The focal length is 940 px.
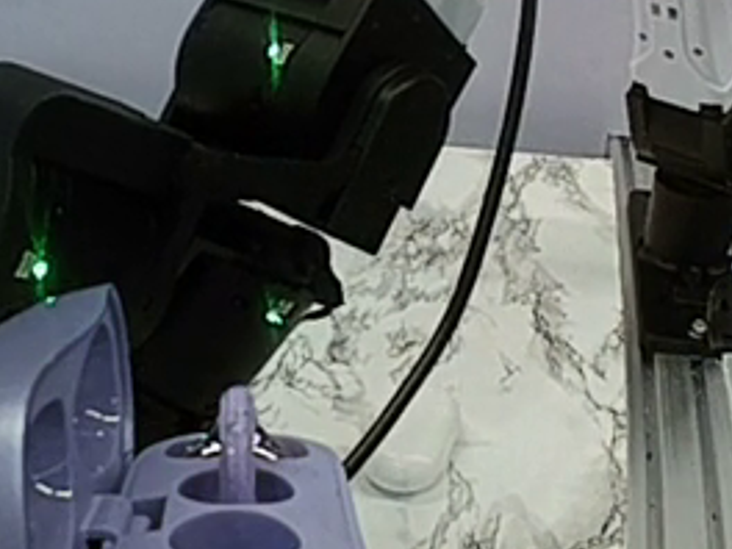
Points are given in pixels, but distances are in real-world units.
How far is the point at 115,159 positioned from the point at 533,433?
30.3cm

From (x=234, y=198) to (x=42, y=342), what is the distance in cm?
16.8

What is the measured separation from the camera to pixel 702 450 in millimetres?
459

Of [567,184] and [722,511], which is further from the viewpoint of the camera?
[567,184]

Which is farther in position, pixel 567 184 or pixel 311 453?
pixel 567 184

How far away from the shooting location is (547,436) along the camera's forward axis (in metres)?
0.464

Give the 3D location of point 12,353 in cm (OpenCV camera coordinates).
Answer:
(-3.3, 0.8, 8.5)

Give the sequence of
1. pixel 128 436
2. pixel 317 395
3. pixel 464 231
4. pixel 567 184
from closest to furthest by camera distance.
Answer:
pixel 128 436
pixel 317 395
pixel 464 231
pixel 567 184

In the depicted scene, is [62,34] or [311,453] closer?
[311,453]

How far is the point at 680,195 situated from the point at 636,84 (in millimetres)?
77

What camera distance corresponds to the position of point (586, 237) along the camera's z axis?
643mm

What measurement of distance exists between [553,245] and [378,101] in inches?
15.41

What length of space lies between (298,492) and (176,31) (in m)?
0.788

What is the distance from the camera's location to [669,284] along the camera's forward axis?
569mm

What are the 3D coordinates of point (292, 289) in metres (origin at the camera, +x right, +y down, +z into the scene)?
(-0.022, 0.005, 0.278)

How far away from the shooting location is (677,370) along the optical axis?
517 millimetres

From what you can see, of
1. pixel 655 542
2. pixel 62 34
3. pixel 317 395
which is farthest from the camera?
pixel 62 34

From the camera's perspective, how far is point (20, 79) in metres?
0.220

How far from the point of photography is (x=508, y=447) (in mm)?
458

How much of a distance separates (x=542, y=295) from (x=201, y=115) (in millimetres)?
343

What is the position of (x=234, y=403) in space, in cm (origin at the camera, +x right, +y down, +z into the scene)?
(-1.6, 1.6, 11.2)

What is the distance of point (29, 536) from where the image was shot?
7.2cm

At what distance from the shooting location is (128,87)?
0.875 metres
